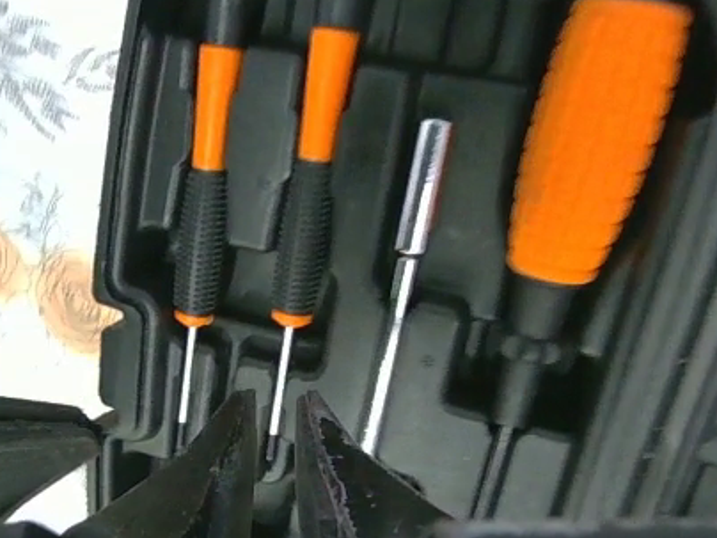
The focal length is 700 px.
> In normalised coordinates running from -1 at the left edge to +1 at the right edge, is the fat orange handle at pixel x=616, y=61's horizontal coordinate positive or negative?
positive
> For someone facing the lens head-on, which arm, right or left, could reach the case at pixel x=687, y=395 without crossing their body?
left
> If this image is rotated 90 degrees clockwise, would the fat orange handle end up below or above the gripper?
below
